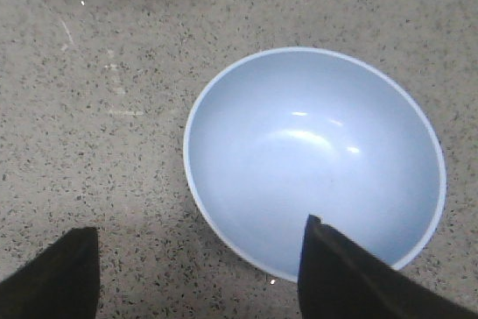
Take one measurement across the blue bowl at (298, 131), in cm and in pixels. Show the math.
Physical size ≈ 13.2 cm
Edge pixels: (186, 176), (439, 146)
Apparent size = √((439 − 186)² + (176 − 146)²) = 255 px
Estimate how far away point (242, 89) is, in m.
0.26
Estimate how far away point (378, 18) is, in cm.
33.2
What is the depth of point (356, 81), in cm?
25.2
